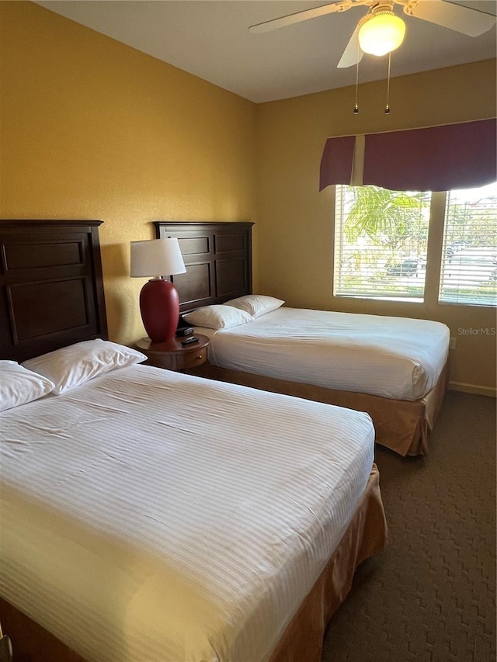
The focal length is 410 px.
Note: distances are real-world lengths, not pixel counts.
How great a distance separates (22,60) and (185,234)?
1529 mm

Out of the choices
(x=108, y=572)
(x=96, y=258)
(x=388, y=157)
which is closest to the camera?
(x=108, y=572)

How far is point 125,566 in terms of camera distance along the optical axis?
3.38ft

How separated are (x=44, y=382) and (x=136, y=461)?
854 mm

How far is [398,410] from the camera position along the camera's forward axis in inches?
101

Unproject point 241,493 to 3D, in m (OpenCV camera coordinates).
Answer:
(-0.02, 0.51, 1.28)

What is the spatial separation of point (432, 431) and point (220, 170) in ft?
9.36

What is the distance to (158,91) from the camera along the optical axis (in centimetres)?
305

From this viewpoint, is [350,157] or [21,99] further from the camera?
[350,157]

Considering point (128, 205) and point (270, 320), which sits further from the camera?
point (270, 320)

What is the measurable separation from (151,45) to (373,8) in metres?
1.66

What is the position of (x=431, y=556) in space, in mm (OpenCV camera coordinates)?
(840, 1038, 1870)

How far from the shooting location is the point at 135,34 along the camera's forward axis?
2.62 meters

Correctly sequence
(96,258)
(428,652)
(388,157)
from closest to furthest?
(428,652)
(96,258)
(388,157)

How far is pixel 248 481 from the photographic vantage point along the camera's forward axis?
1.34 meters

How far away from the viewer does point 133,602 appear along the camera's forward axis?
0.96 meters

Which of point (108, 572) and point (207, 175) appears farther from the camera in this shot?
point (207, 175)

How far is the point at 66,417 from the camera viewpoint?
1832mm

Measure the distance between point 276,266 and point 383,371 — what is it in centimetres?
215

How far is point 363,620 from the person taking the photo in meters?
1.58

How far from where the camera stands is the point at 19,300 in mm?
2285

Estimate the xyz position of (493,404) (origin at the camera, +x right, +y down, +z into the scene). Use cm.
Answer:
(204, 61, 339)

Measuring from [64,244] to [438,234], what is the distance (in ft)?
9.76
